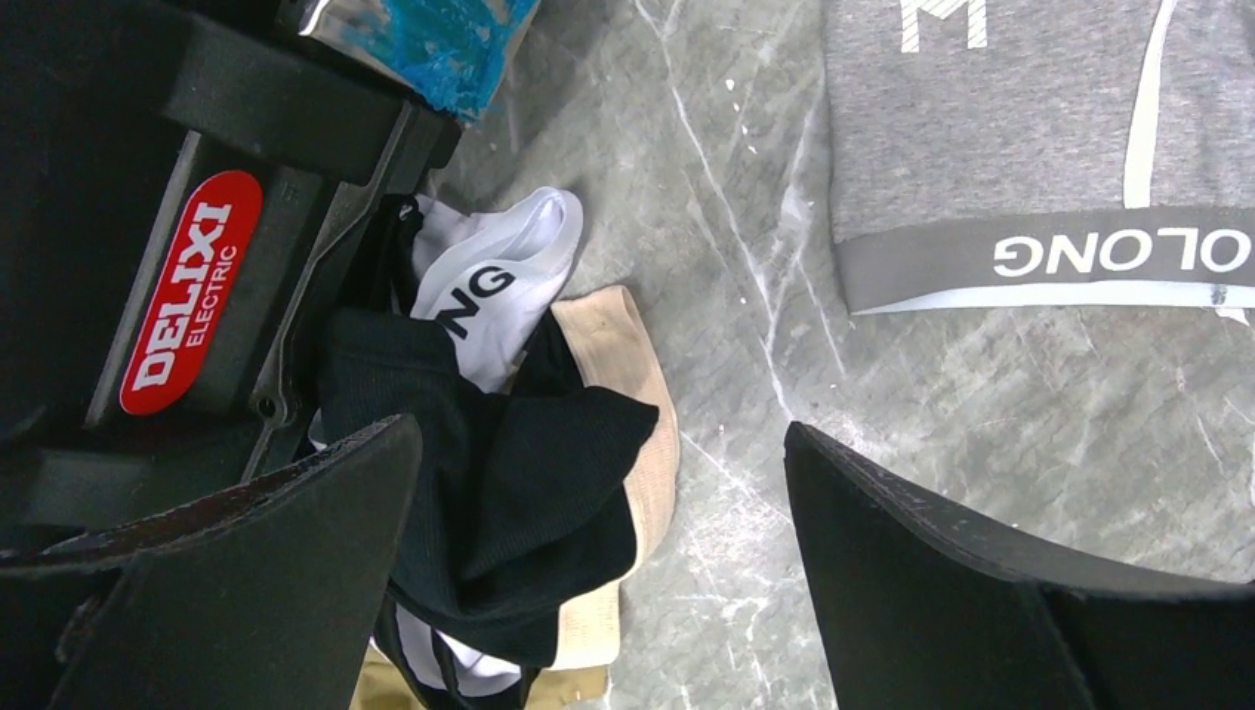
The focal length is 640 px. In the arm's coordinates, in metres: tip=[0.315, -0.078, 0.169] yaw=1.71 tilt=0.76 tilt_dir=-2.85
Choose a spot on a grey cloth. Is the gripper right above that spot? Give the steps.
Grey cloth: at (986, 133)
Spot straight below the gripper: (662, 349)
Error right in the image ~ 0.137 m
Error up in the image ~ 0.096 m
Image right, in the arm's axes = (cos(yaw), sin(yaw)) = (cos(1.71), sin(1.71)) = (-0.139, 0.990)
Image up, in the arm's axes = (-sin(yaw), cos(yaw)) = (-0.990, -0.139)
Move = error right * image right + error up * image up = 0.137 * (-0.139, 0.990) + 0.096 * (-0.990, -0.139) = (-0.114, 0.122) m
Goal = tip + move = (0.315, -0.078) + (-0.114, 0.122) = (0.201, 0.044) m
Length of the move = sqrt((-0.114)**2 + 0.122**2) = 0.167 m
Lined up (within 0.02 m)? 0.167 >= 0.02, so no
